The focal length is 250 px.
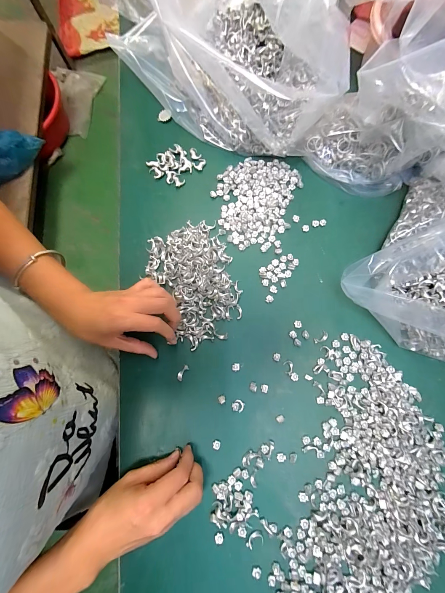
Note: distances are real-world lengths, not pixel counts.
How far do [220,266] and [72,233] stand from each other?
102.8 cm

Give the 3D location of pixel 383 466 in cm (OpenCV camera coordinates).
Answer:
(18.4, 19.5, 28.7)

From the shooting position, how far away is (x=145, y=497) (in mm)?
234

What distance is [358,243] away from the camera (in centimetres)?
35.5

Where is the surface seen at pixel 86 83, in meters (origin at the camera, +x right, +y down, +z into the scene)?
(-0.668, -1.044, 1.258)

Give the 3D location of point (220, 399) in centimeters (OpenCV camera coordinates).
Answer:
(-0.2, 12.7, 30.8)

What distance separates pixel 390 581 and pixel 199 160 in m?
0.564

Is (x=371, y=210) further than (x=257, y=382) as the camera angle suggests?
Yes

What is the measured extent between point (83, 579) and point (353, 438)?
1.005 ft

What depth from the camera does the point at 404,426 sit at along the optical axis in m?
0.298

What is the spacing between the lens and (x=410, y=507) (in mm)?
282

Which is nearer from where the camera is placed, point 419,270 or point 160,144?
point 419,270

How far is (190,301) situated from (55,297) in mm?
154

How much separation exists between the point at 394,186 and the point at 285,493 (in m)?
0.423

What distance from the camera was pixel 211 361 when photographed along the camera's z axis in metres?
0.324

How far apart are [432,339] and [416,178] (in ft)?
0.745

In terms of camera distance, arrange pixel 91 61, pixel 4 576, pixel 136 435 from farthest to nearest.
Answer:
pixel 91 61
pixel 136 435
pixel 4 576

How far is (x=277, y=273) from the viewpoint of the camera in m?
0.346

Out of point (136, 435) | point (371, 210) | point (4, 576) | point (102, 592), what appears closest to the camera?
point (4, 576)

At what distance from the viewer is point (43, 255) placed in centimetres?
29.6

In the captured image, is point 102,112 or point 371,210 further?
point 102,112

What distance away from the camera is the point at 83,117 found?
1282 mm

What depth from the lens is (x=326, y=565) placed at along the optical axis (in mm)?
272
